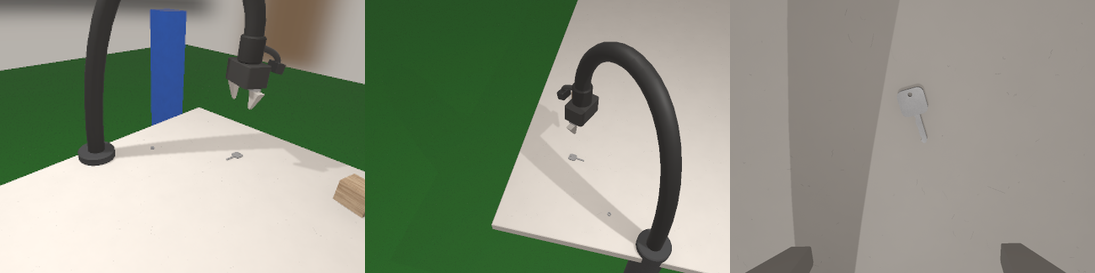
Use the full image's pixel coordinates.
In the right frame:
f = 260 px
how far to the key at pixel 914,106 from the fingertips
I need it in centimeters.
15.2 cm.
